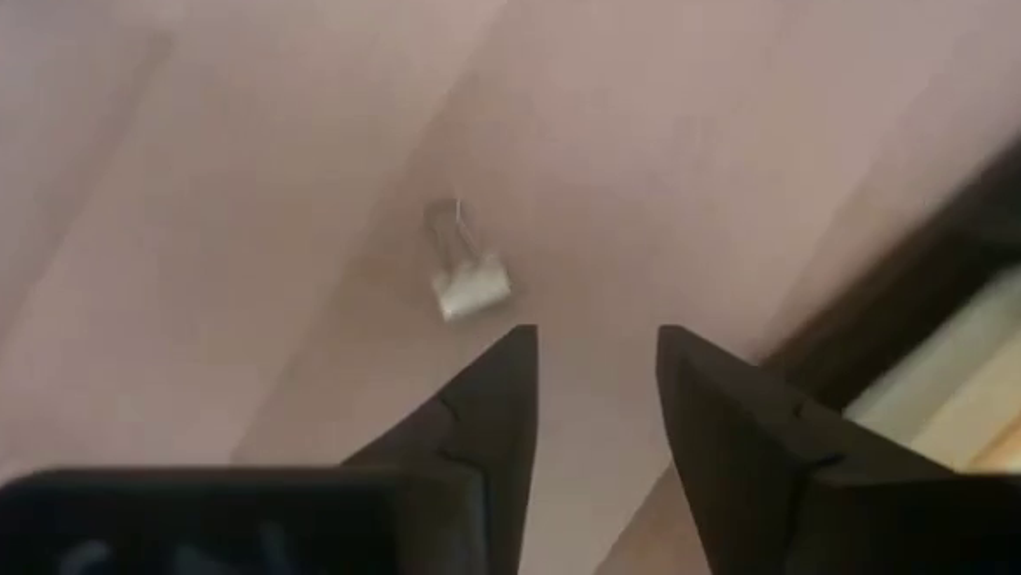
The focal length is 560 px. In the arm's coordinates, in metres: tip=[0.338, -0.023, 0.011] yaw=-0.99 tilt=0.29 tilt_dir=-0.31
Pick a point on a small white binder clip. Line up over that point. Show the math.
Small white binder clip: pixel (469, 279)
Spot straight below the gripper: (558, 322)
Offset right in the image: about -0.021 m
Offset up in the image: about 0.011 m
Image right, in the arm's axes = (cos(yaw), sin(yaw)) = (cos(-0.99), sin(-0.99)) = (0.549, -0.836)
Image up, in the arm's axes = (-sin(yaw), cos(yaw)) = (0.836, 0.549)
Move = offset right * image right + offset up * image up = -0.021 * (0.549, -0.836) + 0.011 * (0.836, 0.549) = (-0.002, 0.024) m
Goal = tip + move = (0.338, -0.023) + (-0.002, 0.024) = (0.336, 0.001) m
Distance to move = sqrt((-0.002)^2 + 0.024^2) = 0.024 m
Lined up to begin with (within 0.02 m)? 0.024 >= 0.02, so no
